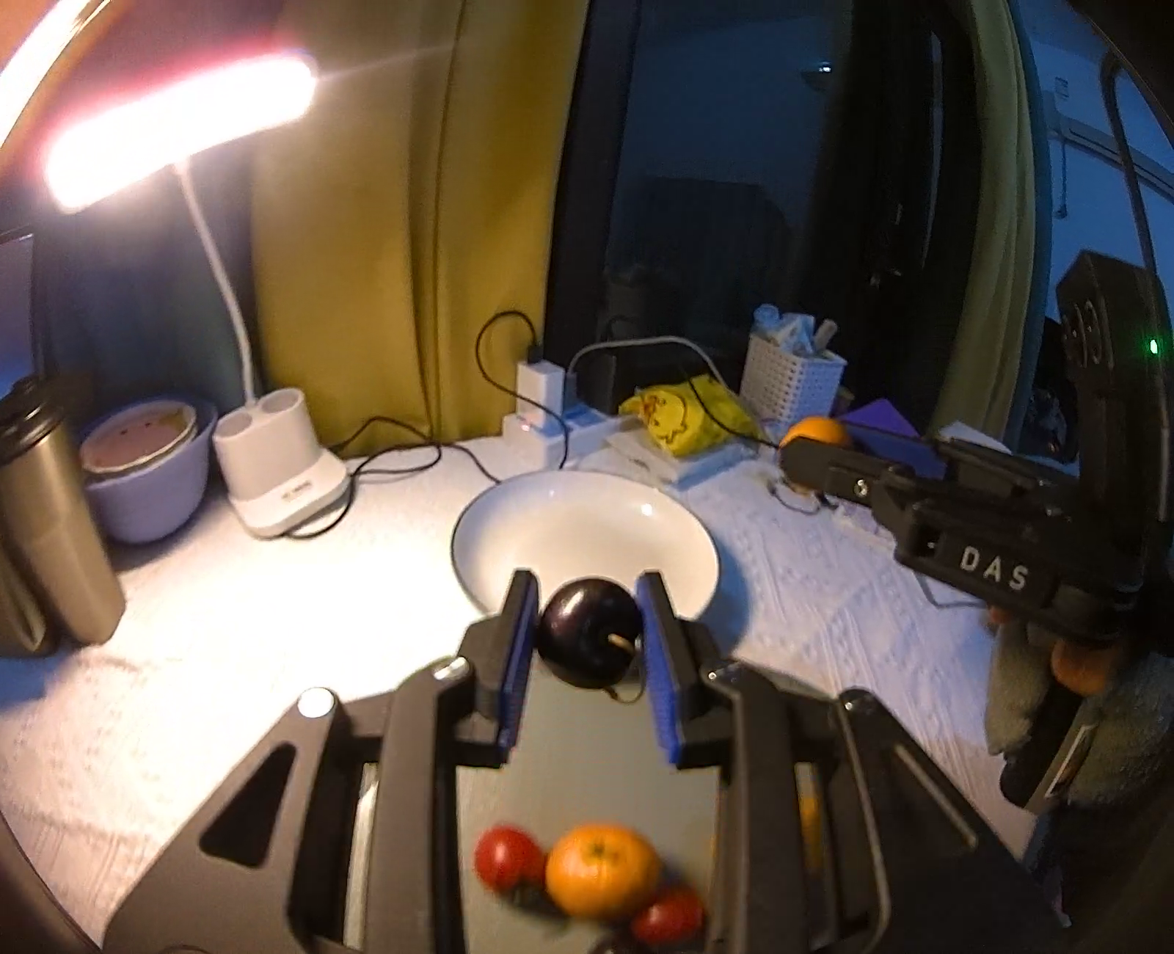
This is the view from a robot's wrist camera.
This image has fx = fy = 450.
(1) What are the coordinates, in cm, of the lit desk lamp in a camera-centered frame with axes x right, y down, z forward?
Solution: (-24.9, -0.4, 31.3)
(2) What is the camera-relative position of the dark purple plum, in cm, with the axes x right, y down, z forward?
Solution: (0.1, 3.7, 10.2)
